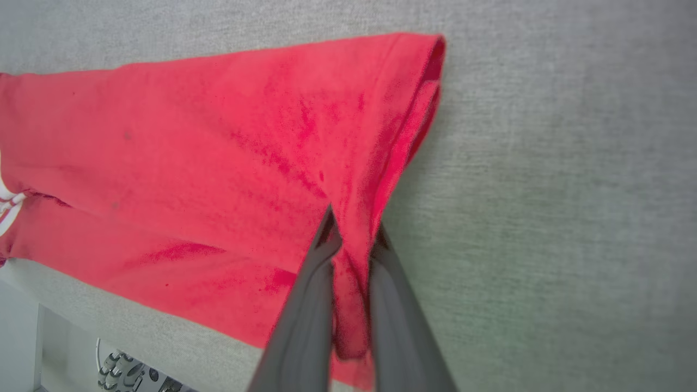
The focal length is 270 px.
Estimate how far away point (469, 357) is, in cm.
10.8
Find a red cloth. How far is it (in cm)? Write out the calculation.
Location: (180, 161)
Opposite edges: (222, 55), (222, 331)
Apparent size = 331 − 55 = 276 px
Actual size ≈ 14.8 cm
Distance = focal length × actual size ÷ apparent size = 270 × 14.8 ÷ 276 = 14.5 cm
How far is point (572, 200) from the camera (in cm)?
9.4
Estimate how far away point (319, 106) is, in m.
0.11
